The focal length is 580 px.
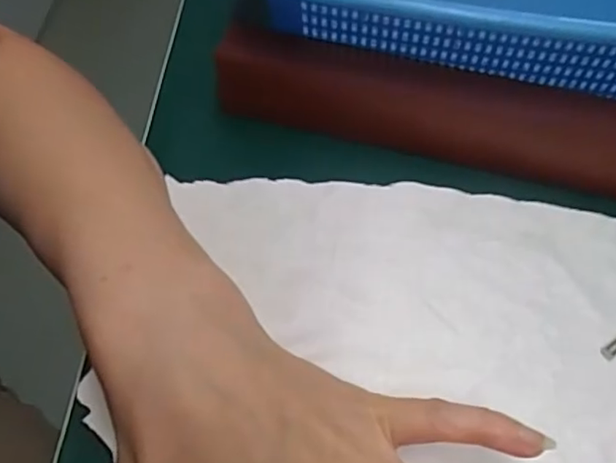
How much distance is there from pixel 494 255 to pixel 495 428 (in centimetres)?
9.1

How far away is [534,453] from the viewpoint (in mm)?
179

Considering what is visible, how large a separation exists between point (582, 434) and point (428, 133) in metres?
0.147

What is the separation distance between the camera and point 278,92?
11.16 inches

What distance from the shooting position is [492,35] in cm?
24.8

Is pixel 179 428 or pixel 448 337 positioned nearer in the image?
pixel 179 428

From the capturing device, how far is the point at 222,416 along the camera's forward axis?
0.171m

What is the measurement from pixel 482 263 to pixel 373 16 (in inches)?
4.73

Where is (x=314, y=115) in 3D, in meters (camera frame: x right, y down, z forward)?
(0.004, -0.059, 0.290)

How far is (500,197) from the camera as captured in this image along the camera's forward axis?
10.57 inches

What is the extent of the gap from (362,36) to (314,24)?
0.023m

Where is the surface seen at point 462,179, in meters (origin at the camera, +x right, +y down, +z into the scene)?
(0.076, -0.026, 0.276)

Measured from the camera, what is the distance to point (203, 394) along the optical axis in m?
0.172

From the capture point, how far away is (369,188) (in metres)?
0.273

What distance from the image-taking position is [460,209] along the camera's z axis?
267 millimetres

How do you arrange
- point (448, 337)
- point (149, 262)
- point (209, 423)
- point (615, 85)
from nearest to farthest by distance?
point (209, 423), point (149, 262), point (448, 337), point (615, 85)

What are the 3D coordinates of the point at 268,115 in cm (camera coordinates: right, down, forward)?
(-1.9, -6.0, 29.3)

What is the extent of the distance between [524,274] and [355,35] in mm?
134

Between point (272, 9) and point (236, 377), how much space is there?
17.0 cm

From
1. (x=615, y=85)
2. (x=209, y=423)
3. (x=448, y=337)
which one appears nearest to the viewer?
(x=209, y=423)

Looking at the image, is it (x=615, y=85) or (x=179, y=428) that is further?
(x=615, y=85)

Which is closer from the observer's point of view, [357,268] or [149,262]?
[149,262]

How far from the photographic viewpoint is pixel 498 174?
0.277 meters
